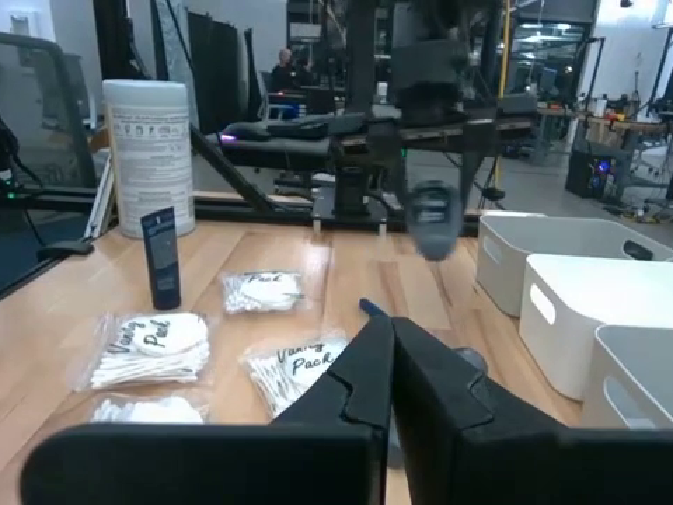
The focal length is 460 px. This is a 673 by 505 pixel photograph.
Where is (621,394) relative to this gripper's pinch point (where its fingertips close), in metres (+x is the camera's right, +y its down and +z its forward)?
(0.168, 0.072, 0.172)

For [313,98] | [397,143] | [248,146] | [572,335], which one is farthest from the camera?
[313,98]

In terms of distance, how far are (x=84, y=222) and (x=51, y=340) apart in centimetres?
41.1

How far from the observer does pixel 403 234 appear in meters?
0.738

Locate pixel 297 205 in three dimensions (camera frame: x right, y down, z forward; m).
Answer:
(-0.065, -0.081, 0.782)

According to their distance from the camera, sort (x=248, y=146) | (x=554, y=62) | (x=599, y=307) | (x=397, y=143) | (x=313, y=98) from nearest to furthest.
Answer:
1. (x=397, y=143)
2. (x=599, y=307)
3. (x=248, y=146)
4. (x=313, y=98)
5. (x=554, y=62)

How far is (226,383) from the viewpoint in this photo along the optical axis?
36.2cm

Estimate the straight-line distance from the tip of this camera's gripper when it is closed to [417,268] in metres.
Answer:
0.508

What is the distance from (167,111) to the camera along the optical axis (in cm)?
60.4

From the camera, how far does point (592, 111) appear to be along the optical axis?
175.74 inches

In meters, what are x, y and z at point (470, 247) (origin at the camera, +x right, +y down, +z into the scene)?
(0.211, -0.008, 0.704)

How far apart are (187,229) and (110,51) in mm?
275

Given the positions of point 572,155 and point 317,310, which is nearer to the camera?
point 317,310

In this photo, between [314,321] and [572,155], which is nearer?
[314,321]

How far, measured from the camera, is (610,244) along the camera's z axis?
57.1cm

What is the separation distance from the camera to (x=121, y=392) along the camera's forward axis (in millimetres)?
344

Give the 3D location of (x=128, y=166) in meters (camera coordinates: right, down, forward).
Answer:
(-0.277, -0.115, 0.613)

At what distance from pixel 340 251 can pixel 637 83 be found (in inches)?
190.14

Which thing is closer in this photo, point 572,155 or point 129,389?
point 129,389

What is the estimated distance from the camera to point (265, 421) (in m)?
0.323

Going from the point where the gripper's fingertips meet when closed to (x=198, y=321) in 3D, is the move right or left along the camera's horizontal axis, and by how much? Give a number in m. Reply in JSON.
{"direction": "left", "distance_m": 0.136}

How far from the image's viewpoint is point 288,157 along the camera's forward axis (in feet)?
3.668

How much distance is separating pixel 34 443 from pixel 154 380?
8.3cm

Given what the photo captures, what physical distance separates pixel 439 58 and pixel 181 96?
1.325 ft

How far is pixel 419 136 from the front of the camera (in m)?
0.384

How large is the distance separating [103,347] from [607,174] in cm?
492.3

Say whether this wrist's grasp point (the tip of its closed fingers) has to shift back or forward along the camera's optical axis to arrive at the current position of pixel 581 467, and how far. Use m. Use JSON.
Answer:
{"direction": "back", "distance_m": 0.075}
